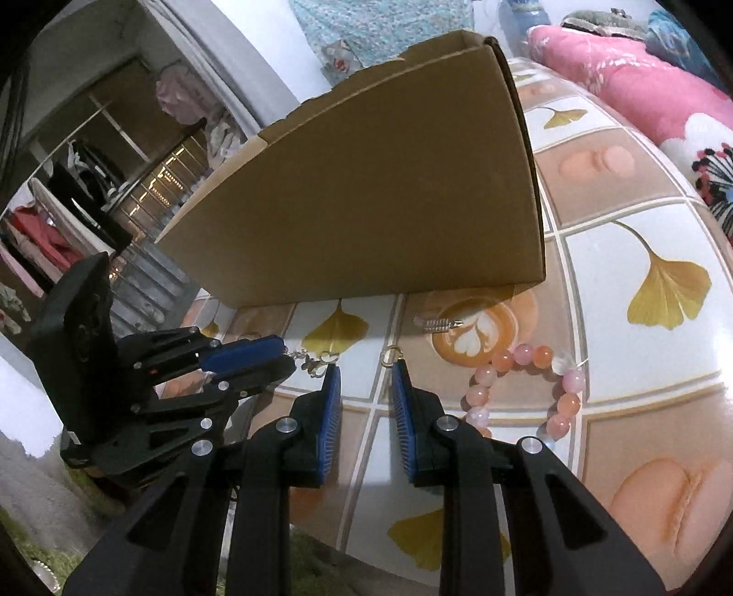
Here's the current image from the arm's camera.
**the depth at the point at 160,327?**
203.0 cm.

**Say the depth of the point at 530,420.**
9.3 cm.

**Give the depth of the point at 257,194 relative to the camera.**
12.4 cm.

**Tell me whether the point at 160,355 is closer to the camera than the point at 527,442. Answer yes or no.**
No.

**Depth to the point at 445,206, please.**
10.6 cm.

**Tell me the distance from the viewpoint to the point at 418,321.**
15.4 cm.

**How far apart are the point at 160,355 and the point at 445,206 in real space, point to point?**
20.0 cm.

